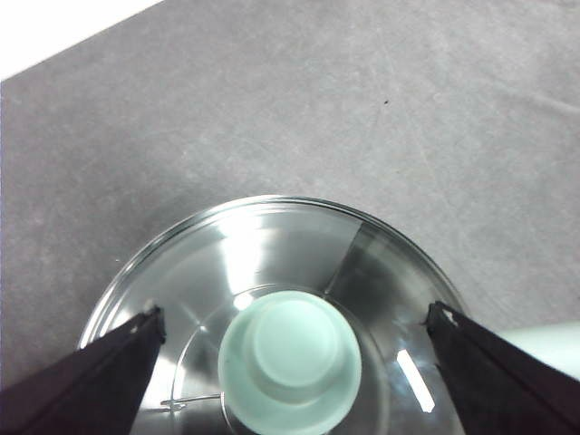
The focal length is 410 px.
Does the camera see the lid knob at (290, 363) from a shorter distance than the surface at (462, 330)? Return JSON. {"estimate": false}
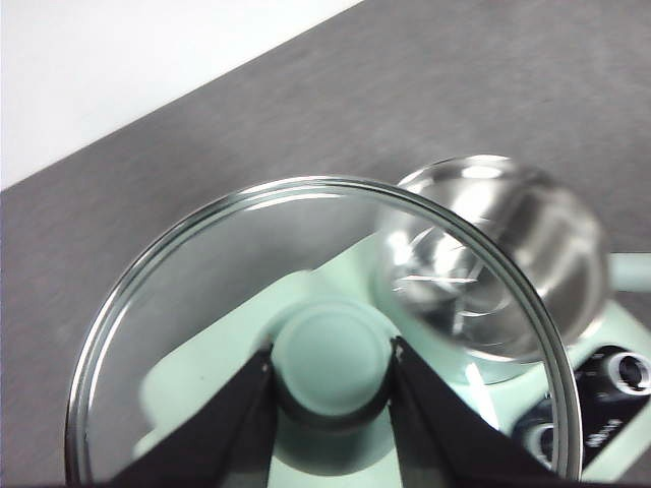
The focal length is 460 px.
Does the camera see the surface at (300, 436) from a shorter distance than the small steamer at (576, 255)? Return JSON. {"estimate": true}
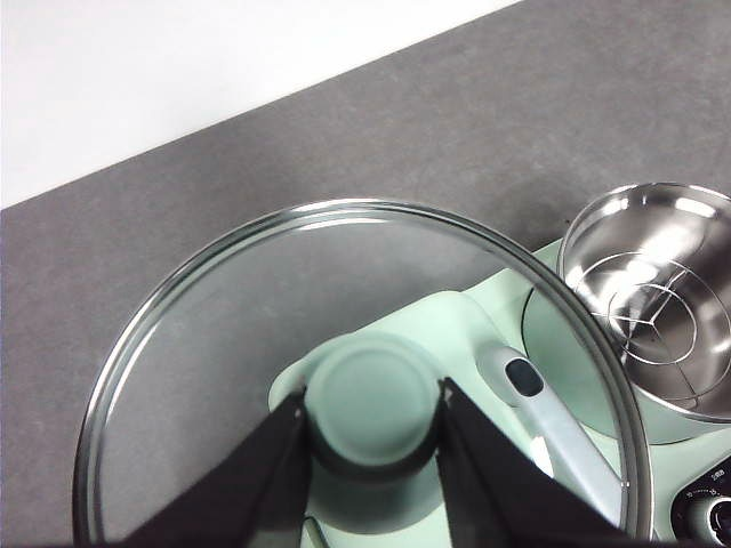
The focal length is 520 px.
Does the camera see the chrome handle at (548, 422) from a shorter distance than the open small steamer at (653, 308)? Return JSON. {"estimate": true}
